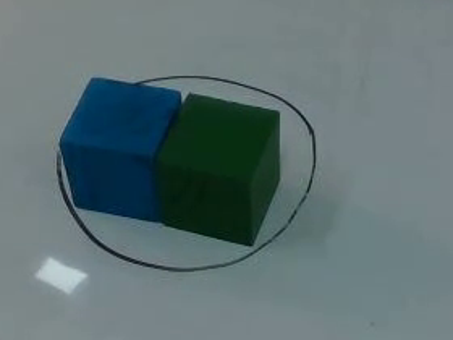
Estimate the blue cube located at [114, 135]'s real width, not how big it looks in the image. Report lengths in mm. Answer: 48 mm
Need depth of the blue cube located at [114, 135] from the camera. Report lengths in mm. Answer: 480 mm
